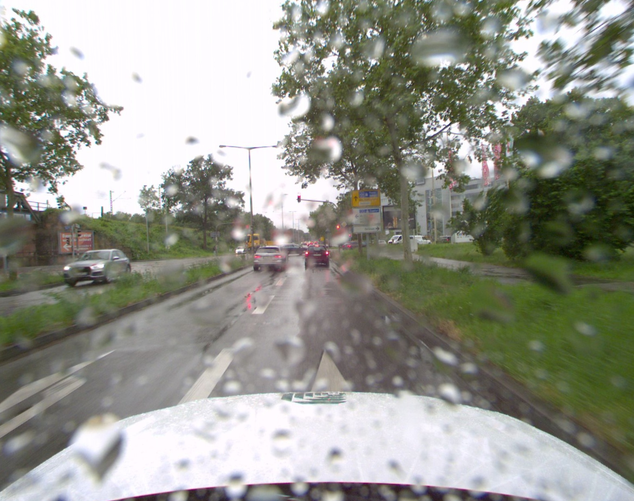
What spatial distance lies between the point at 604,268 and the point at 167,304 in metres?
15.3

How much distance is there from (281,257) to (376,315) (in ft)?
27.8

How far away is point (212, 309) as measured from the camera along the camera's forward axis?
910cm

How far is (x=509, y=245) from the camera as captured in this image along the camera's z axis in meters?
21.0

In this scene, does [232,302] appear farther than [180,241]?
No

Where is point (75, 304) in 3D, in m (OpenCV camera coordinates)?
(-4.56, 1.00, 7.35)

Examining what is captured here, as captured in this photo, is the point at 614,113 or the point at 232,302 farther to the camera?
the point at 232,302

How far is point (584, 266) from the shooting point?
51.5 feet

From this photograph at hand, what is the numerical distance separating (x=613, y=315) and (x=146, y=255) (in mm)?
56676

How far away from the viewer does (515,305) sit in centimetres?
583

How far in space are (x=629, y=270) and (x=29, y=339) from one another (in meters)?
17.7

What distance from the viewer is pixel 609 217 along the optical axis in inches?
623

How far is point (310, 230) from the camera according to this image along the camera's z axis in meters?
27.1

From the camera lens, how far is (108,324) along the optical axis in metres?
7.58

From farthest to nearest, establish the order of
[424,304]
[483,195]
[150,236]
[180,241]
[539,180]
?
[180,241] > [150,236] > [483,195] > [539,180] > [424,304]

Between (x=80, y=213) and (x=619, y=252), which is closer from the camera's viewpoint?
(x=619, y=252)

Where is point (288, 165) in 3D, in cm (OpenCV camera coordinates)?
(-210, -608, 2854)

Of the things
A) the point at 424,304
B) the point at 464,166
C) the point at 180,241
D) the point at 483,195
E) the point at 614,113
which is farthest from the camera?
the point at 180,241

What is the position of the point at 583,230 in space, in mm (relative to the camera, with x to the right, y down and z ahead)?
(10660, -791, 16071)

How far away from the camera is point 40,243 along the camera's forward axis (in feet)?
154

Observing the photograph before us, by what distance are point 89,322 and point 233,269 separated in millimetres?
14460

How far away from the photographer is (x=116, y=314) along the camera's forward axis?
847 cm

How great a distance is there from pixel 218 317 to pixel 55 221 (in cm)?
5008
